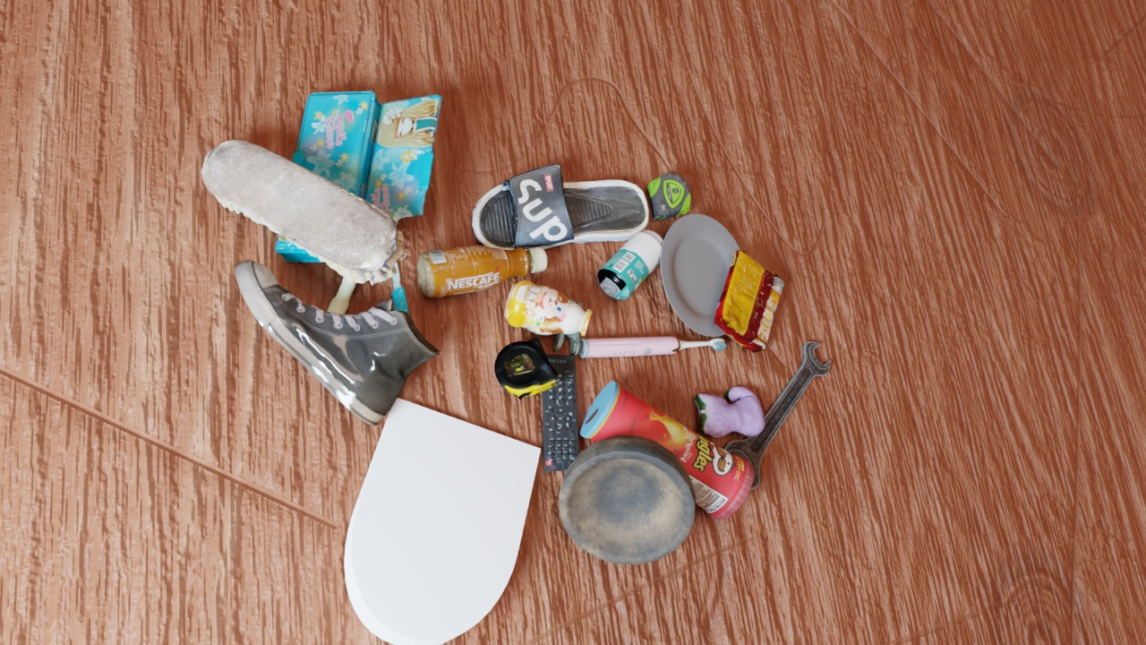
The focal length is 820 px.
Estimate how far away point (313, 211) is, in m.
0.913
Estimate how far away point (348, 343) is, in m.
0.887
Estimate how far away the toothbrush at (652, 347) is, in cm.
112.6
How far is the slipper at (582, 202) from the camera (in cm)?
112.3
